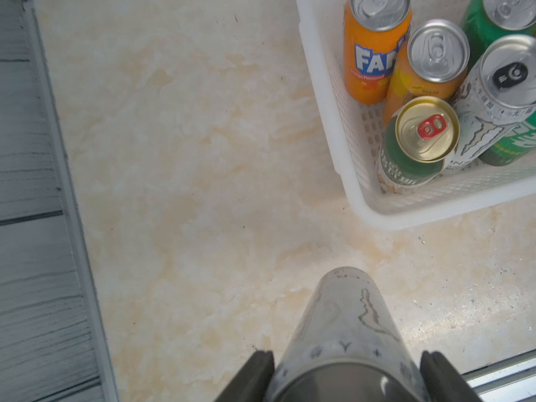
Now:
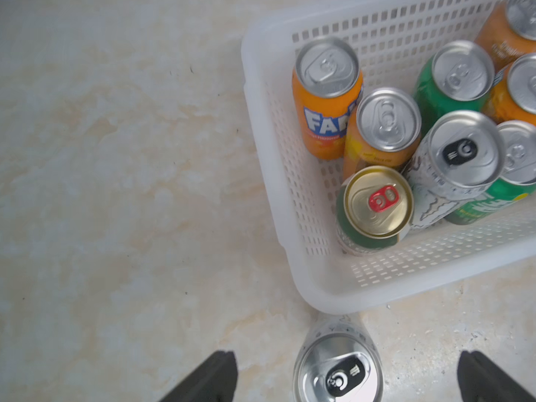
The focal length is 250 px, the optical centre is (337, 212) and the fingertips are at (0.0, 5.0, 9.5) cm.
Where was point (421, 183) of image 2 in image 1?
[468, 111]
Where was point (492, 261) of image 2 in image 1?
[531, 186]
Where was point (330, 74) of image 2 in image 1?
[382, 8]
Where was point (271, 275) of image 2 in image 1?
[317, 213]
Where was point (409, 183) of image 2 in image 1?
[457, 112]
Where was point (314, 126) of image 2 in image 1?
[363, 64]
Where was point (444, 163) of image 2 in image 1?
[494, 86]
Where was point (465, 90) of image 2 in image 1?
[515, 19]
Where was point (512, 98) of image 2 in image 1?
out of view
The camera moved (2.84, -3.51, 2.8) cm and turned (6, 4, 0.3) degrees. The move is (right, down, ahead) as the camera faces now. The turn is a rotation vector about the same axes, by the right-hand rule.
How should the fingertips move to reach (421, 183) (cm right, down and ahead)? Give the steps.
Match in image 1: (468, 111)
Lens distortion: small, but non-square pixels can throw off triangulation
Estimated depth ≈ 18.7 cm
Right of the camera ≈ 6.3 cm
Down from the camera ≈ -2.0 cm
From the fingertips = (right, down, depth) - fingertips = (6.3, -2.0, 18.7) - (0.0, 5.0, 9.5) = (6.3, -7.0, 9.2) cm
Is that point where the fingertips would close? no
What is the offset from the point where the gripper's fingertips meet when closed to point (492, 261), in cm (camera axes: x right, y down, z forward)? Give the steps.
Match in image 1: (531, 186)
Lens distortion: small, but non-square pixels can throw off triangulation
Estimated depth ≈ 19.9 cm
Right of the camera ≈ 12.4 cm
Down from the camera ≈ 3.7 cm
From the fingertips = (right, down, depth) - fingertips = (12.4, 3.7, 19.9) - (0.0, 5.0, 9.5) = (12.4, -1.3, 10.4) cm
Is that point where the fingertips would close? no
